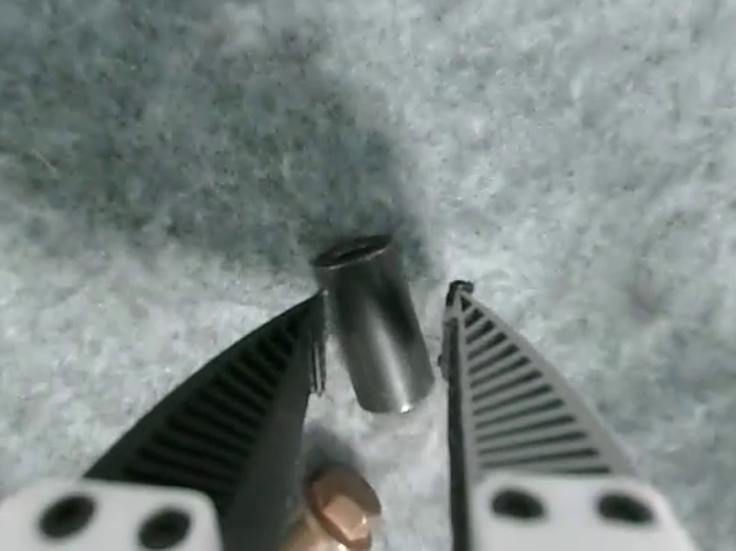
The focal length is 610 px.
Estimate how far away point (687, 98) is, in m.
0.140
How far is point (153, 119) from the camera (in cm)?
12.6
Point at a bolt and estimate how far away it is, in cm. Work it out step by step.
Location: (340, 508)
Opposite edges: (303, 504), (374, 530)
Size in pixels = sqrt((374 - 303)^2 + (530 - 504)^2) = 76 px
Real size ≈ 1.6 cm
Depth = focal length * real size / size in pixels = 610 * 1.6 / 76 = 12.8 cm
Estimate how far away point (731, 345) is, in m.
0.150
